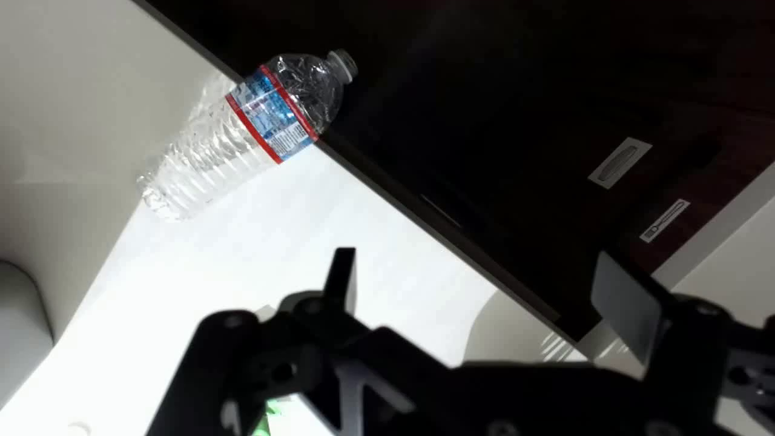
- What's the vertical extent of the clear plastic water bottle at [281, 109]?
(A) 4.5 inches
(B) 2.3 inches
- B
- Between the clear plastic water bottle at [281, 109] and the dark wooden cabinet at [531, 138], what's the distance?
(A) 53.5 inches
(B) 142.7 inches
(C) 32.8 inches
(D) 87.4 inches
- C
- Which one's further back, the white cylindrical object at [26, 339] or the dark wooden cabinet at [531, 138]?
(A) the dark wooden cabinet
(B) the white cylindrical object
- A
